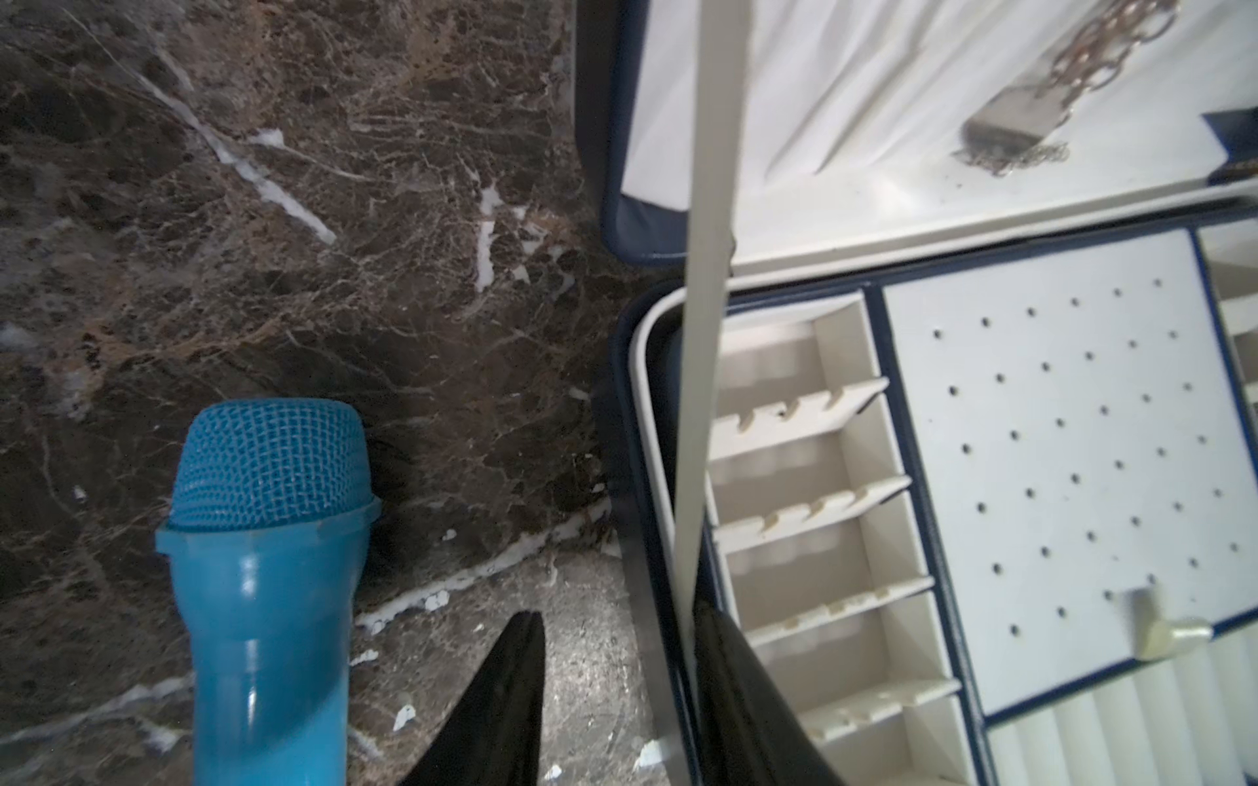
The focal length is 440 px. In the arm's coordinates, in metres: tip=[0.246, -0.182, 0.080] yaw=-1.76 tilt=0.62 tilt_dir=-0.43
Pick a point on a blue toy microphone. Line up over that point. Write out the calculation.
Blue toy microphone: at (264, 533)
Where the gripper would land: (587, 552)
Offset right in the picture ~ -0.084 m
Offset up in the picture ~ 0.017 m
Picture right, in the arm's axes = (cos(yaw), sin(yaw)) = (cos(-1.76), sin(-1.76)) = (-0.188, -0.982)
Picture up, in the arm's axes = (-sin(yaw), cos(yaw)) = (0.982, -0.188)
Move = offset right * picture right + offset up * picture up = -0.084 * (-0.188, -0.982) + 0.017 * (0.982, -0.188) = (0.032, 0.079) m
Target = tip + move = (0.246, -0.182) + (0.032, 0.079) = (0.278, -0.103) m
Length of the move = sqrt(0.032**2 + 0.079**2) = 0.085 m
Lined up before the move (within 0.02 m)? 0.085 >= 0.02, so no
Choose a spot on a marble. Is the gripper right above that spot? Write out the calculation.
Marble: at (207, 129)
Where the gripper would land: (587, 552)
Offset right in the picture ~ -0.138 m
Offset up in the picture ~ 0.142 m
Picture right, in the arm's axes = (cos(yaw), sin(yaw)) = (cos(-1.76), sin(-1.76)) = (-0.188, -0.982)
Picture up, in the arm's axes = (-sin(yaw), cos(yaw)) = (0.982, -0.188)
Move = offset right * picture right + offset up * picture up = -0.138 * (-0.188, -0.982) + 0.142 * (0.982, -0.188) = (0.165, 0.109) m
Target = tip + move = (0.246, -0.182) + (0.165, 0.109) = (0.411, -0.073) m
Length of the move = sqrt(0.165**2 + 0.109**2) = 0.198 m
Lined up (within 0.02 m)? 0.198 >= 0.02, so no
